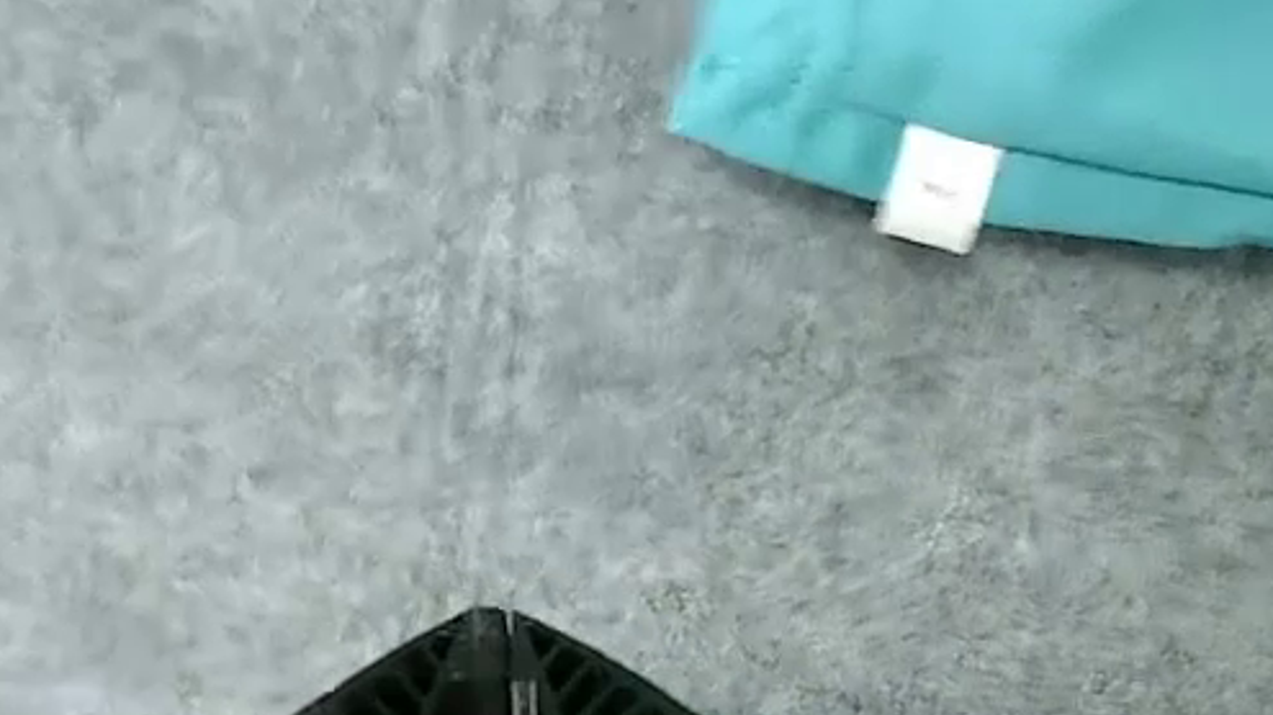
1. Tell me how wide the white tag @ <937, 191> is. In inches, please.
0.6 in
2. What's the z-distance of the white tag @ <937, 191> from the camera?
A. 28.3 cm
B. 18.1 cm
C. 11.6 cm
B
